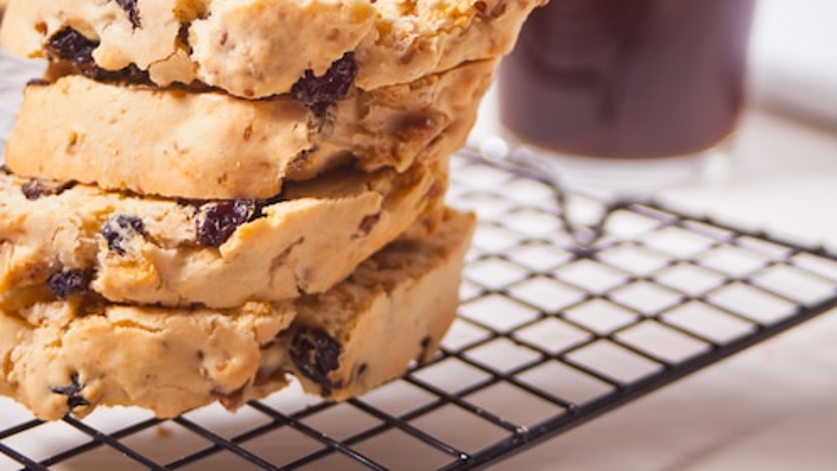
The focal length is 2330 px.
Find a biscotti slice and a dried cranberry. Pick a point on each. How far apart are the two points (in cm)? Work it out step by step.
Biscotti slice: pixel (274, 7), depth ≈ 37.8 cm
Dried cranberry: pixel (85, 59), depth ≈ 40.3 cm
Gap across the image ≈ 3.4 cm
Depth gap = 40.3 - 37.8 = 2.5 cm
Distance = √(gap across the image² + depth gap²) = √(3.4² + 2.5²) = 4.2 cm
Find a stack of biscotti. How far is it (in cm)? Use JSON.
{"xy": [228, 164], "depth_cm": 38.6}
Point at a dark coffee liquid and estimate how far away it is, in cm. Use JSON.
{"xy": [635, 53], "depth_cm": 56.8}
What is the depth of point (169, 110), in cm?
39.3
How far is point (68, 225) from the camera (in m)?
0.39
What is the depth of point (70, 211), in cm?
39.4
